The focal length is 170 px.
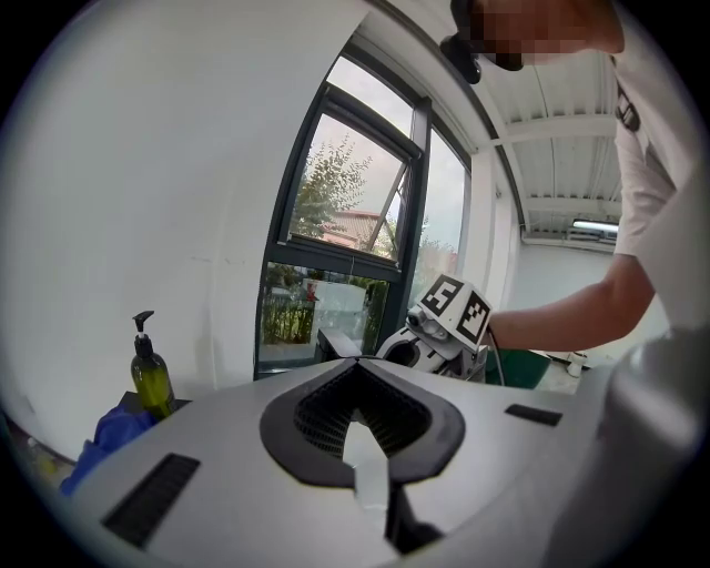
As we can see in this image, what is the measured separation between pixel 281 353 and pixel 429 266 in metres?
1.28

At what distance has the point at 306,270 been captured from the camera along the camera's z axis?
78.6 centimetres

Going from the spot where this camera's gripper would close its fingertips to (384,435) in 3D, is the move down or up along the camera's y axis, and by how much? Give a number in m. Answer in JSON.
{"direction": "down", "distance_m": 0.036}

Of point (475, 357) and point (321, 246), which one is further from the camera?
point (321, 246)

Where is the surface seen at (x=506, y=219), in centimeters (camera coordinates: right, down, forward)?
(213.0, -86.5, 180.3)

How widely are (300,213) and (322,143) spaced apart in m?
0.38

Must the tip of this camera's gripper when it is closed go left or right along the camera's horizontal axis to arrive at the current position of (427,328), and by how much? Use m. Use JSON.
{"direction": "right", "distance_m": 0.087}

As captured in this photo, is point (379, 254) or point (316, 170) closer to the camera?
point (316, 170)

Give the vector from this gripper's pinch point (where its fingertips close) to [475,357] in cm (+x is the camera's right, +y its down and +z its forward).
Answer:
(14.6, 4.6, 6.6)

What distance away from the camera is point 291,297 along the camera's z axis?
2.533ft

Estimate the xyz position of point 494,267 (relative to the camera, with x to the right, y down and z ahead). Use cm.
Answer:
(191.9, -17.2, 191.9)

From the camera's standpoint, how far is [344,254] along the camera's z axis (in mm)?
751

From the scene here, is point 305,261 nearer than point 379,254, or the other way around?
point 305,261

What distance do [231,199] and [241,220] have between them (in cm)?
5.0

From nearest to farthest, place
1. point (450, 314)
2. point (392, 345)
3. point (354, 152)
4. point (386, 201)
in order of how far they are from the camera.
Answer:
point (450, 314), point (392, 345), point (354, 152), point (386, 201)

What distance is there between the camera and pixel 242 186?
0.941 ft

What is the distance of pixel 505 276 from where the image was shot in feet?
5.96

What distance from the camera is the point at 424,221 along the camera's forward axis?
1231mm

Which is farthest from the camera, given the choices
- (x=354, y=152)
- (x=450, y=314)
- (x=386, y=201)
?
(x=386, y=201)

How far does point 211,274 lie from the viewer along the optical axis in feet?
0.92

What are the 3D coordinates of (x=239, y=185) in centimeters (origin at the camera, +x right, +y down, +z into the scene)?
(-24.3, -19.9, 28.2)

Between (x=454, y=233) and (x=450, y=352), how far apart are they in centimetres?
176.9

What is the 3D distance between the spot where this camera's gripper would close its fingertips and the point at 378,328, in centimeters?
101.8

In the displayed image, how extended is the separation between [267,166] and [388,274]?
2.486 feet

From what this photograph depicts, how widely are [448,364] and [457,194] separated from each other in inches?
77.45

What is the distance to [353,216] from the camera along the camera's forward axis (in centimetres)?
82.4

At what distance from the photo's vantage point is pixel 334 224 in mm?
772
